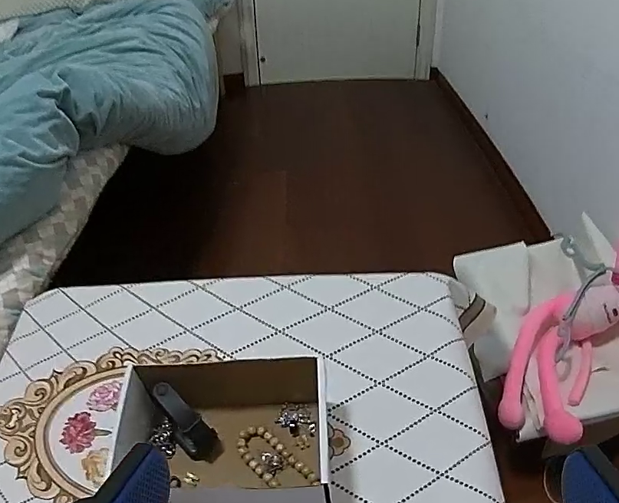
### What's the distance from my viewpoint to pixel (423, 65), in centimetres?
229.4 centimetres

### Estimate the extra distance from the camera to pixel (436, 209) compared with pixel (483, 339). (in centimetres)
62.9 centimetres

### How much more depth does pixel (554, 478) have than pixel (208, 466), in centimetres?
35.5 centimetres

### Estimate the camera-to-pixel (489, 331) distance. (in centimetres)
82.3 centimetres

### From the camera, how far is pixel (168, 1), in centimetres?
152.9 centimetres

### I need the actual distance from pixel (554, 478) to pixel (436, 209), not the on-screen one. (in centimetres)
91.2 centimetres

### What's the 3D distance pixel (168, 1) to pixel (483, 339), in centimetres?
155.9 centimetres

